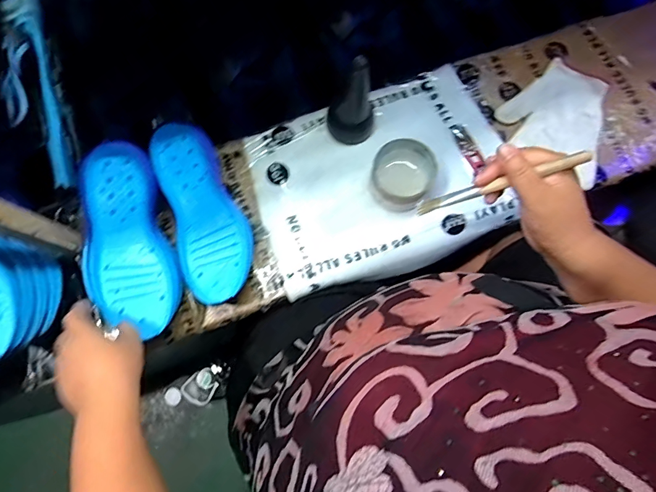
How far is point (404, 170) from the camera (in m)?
0.547
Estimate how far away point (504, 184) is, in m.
0.395
